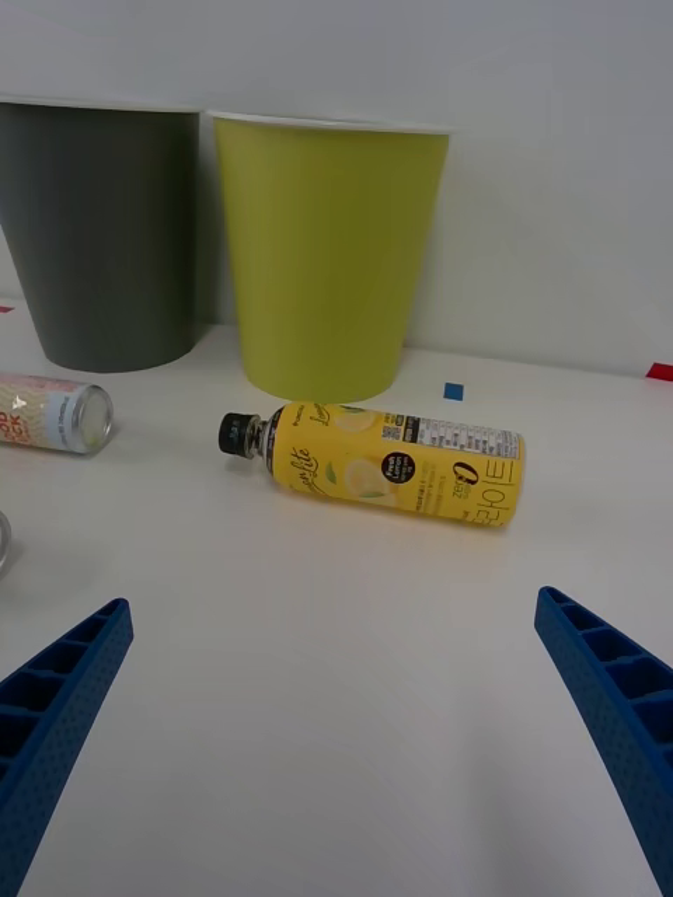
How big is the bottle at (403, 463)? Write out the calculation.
Physical size ~ 20.5 cm
Endpoints: (219, 435), (521, 482)
Size in pixels = sqrt((521 - 219)**2 + (482 - 435)**2) = 306 px
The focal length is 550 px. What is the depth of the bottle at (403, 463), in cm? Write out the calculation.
Distance = focal length * physical size / size in pixels = 550 * 20.5 / 306 = 36.8 cm
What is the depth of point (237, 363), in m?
0.586
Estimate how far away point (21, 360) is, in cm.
55.4
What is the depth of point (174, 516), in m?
0.367
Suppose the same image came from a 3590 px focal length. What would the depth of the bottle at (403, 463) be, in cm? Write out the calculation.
Distance = focal length * physical size / size in pixels = 3590 * 20.5 / 306 = 240.5 cm
